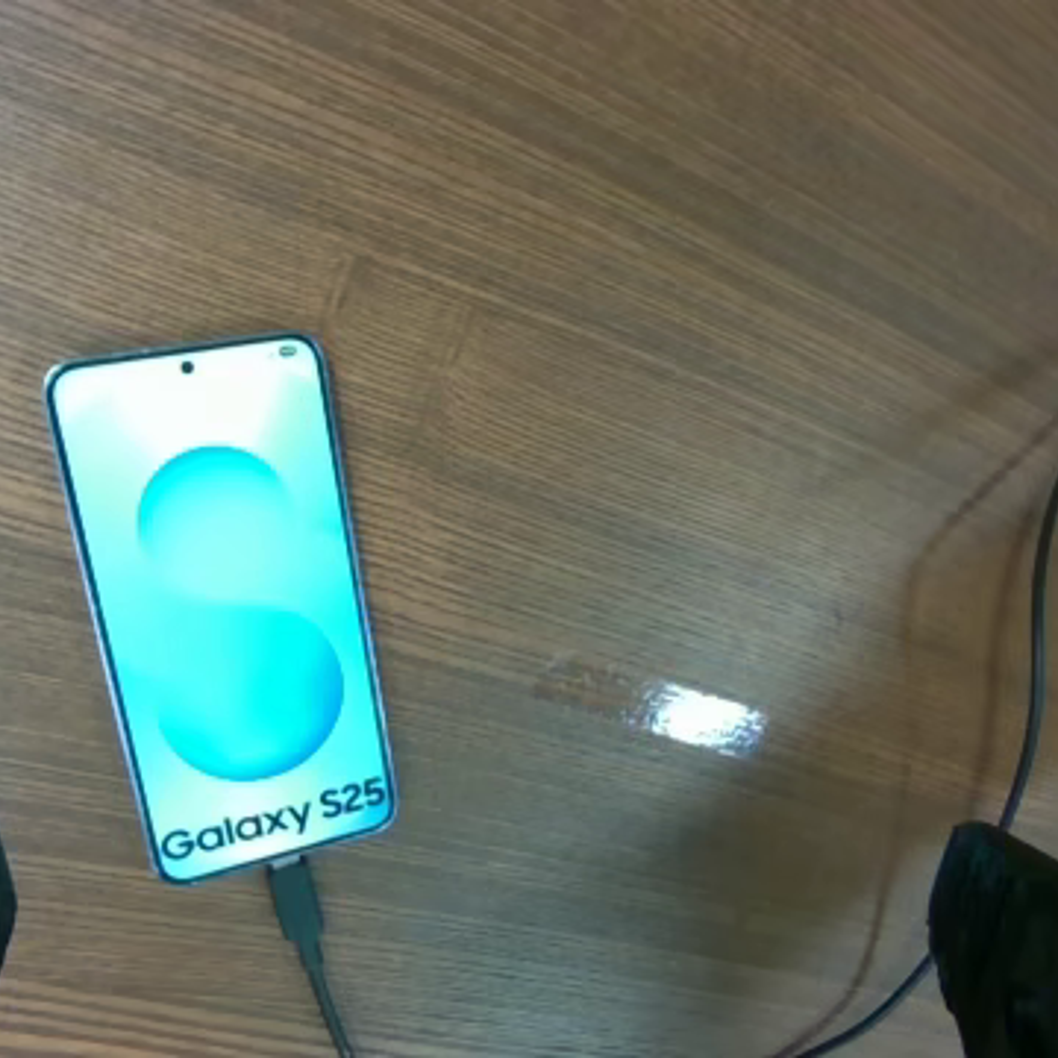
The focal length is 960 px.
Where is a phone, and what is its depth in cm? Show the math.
Pixel: (198, 424)
Edge pixels: (178, 348), (287, 854)
Size in pixels = √((287 - 178)² + (854 - 348)²) = 518 px
True size ≈ 14.4 cm
Depth = focal length · true size / size in pixels = 960 · 14.4 / 518 = 26.7 cm
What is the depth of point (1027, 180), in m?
0.34
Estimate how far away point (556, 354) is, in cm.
28.7
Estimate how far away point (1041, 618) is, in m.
0.37
